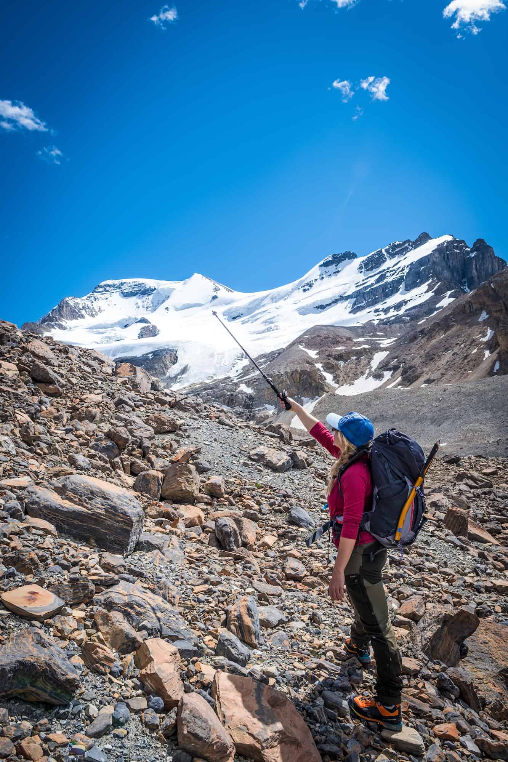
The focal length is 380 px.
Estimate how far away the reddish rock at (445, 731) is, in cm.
362.1
